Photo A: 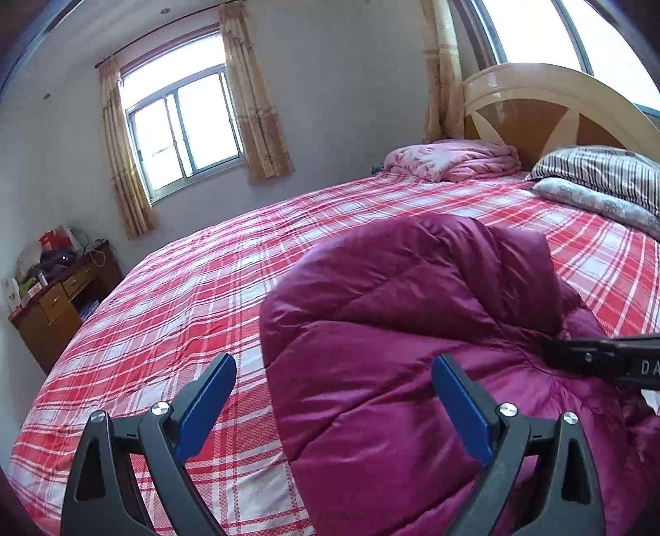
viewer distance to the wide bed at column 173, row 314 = 43.1 cm
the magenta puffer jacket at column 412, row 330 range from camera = 15.1 cm
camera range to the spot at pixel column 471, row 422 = 7.0 cm
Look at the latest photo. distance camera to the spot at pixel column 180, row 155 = 169.3 cm
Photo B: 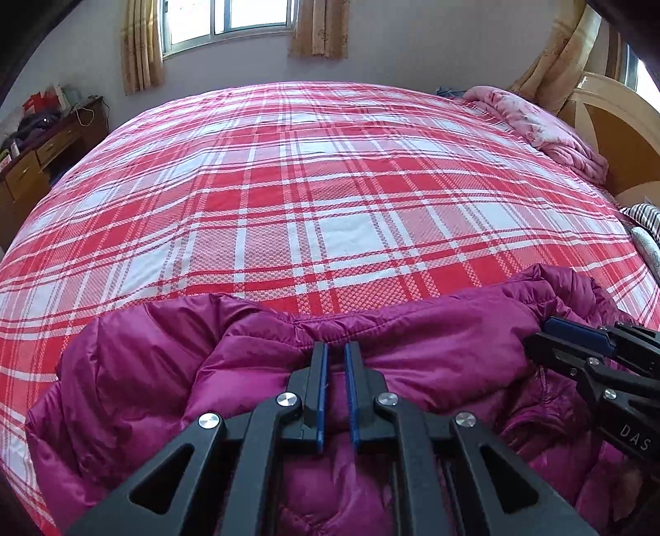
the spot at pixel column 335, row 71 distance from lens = 126.9 cm
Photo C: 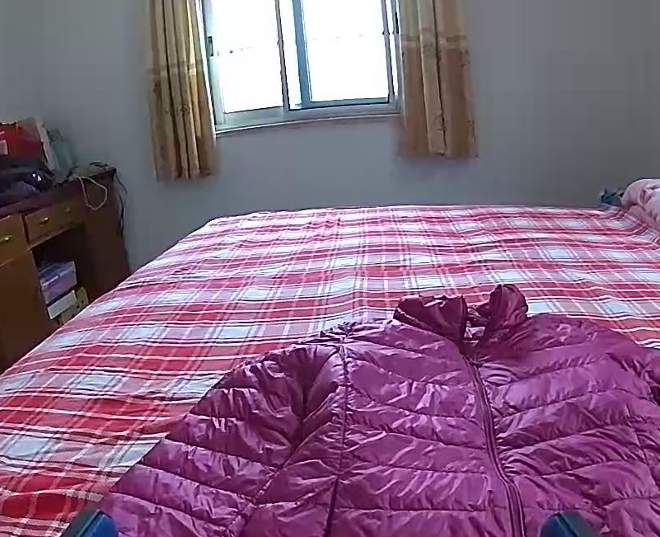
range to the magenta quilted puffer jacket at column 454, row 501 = 36.6 cm
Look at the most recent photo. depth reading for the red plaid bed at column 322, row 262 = 110.5 cm
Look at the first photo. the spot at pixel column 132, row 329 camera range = 41.4 cm
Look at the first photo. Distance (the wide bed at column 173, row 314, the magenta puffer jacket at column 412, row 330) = 45.9 cm
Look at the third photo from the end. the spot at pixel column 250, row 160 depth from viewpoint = 175.6 cm
